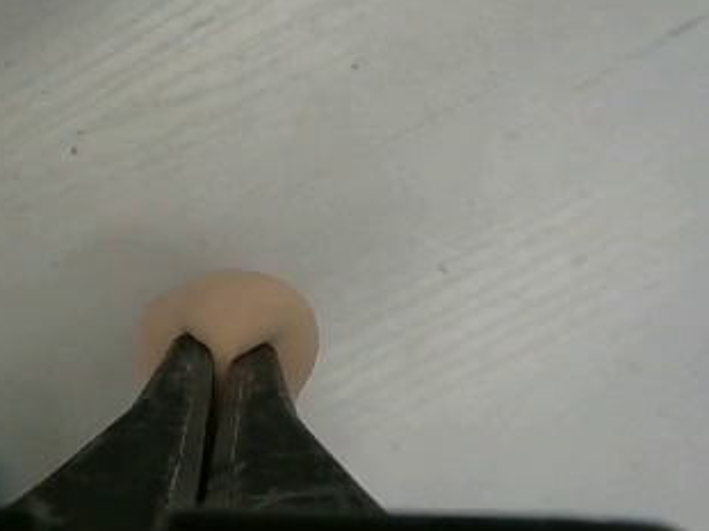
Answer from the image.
Find out if the spot at pixel x=406, y=466 is farther than 0.1 meters from the camera
Reply YES or NO.
YES
What distance is the spot at pixel x=151, y=7 from the camera at? [meters]
0.193 meters
I'd like the distance from the camera to the spot at pixel x=226, y=247. [meters]
0.200 meters
If you stretched a string from the spot at pixel x=226, y=247 straight to the spot at pixel x=58, y=119, how long would it be? [meters]
0.047 meters
